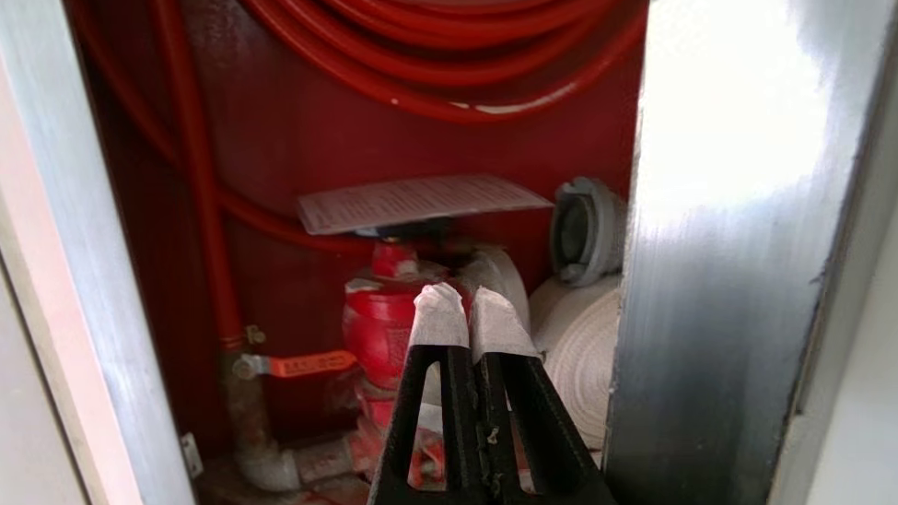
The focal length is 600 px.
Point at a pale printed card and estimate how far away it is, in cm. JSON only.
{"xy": [421, 202], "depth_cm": 50.6}
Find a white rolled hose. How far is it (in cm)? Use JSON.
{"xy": [582, 352], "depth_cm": 59.1}
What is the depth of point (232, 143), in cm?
54.6
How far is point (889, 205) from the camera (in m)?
0.505
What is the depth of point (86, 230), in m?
0.378
